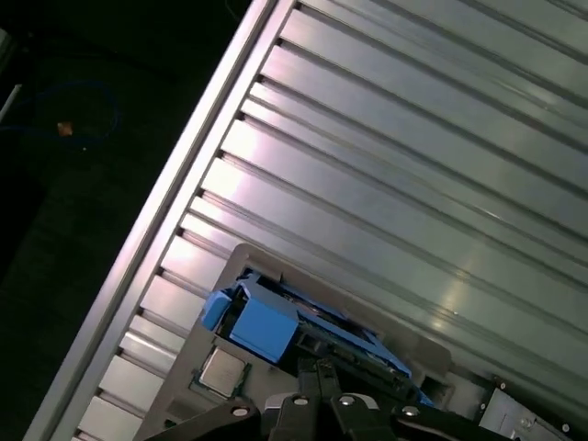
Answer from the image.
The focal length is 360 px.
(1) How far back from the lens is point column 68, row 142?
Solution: Looks like 1125 mm.
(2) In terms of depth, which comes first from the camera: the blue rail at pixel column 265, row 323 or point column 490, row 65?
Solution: Looks like the blue rail at pixel column 265, row 323.
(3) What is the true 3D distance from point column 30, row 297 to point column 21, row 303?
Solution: About 33 mm apart.
